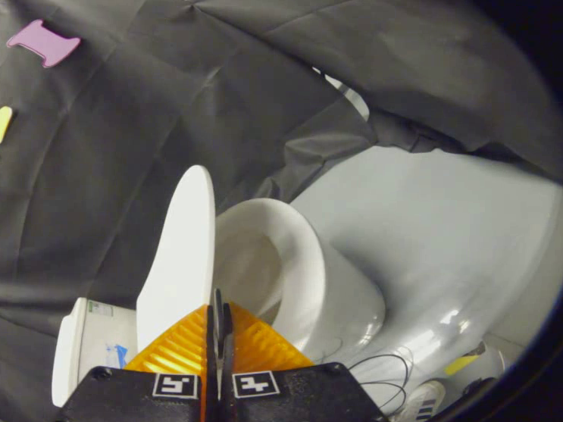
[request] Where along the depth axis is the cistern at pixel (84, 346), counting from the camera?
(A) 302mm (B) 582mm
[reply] A
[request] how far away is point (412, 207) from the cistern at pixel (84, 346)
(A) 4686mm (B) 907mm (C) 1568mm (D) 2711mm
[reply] B
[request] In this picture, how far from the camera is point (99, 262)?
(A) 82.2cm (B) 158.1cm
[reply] A
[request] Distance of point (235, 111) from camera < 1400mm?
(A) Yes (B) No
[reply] A
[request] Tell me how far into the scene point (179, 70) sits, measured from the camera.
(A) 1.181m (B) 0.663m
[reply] B
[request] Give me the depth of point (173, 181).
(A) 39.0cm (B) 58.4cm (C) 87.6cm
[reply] C
